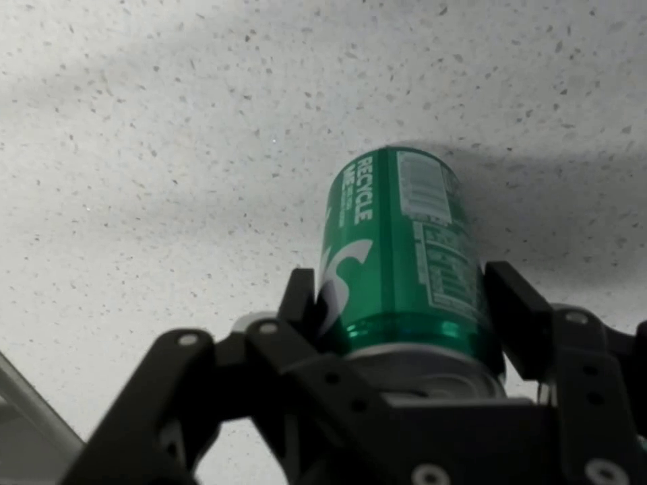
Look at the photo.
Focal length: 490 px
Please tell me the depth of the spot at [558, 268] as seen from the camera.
22.5 centimeters
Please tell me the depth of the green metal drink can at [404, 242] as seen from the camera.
15.4 centimeters
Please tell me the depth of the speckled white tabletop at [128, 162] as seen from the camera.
23.3 centimeters
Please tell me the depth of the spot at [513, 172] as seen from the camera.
20.2 centimeters
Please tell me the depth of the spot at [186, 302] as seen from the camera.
28.5 centimeters
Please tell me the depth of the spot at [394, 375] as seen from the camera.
12.9 centimeters
